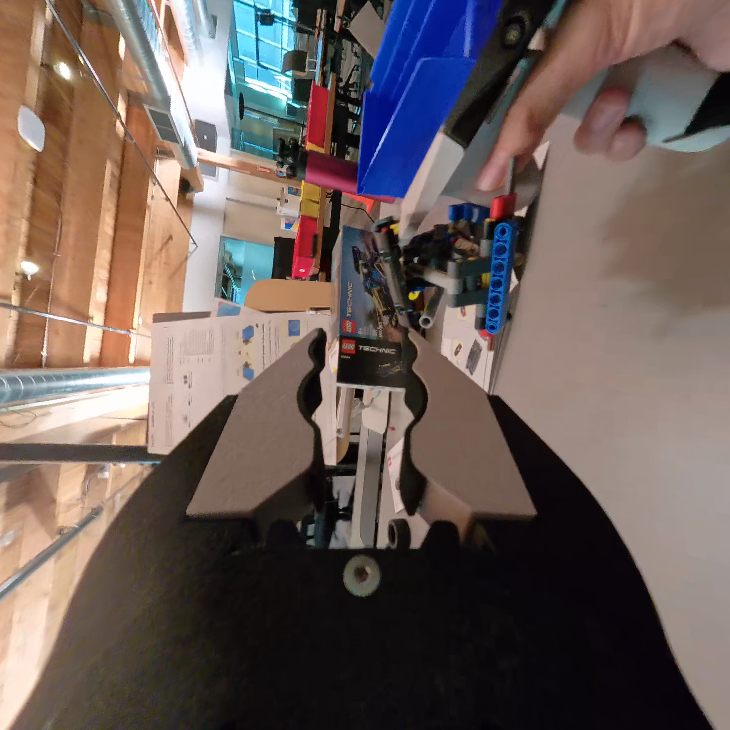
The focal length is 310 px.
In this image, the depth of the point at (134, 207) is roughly 190 in.
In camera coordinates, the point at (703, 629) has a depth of 6 in.
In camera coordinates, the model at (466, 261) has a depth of 6 in.
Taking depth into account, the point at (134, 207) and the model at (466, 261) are 253 in apart.
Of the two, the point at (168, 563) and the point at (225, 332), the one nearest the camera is the point at (168, 563).
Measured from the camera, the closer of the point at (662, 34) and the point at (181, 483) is the point at (181, 483).
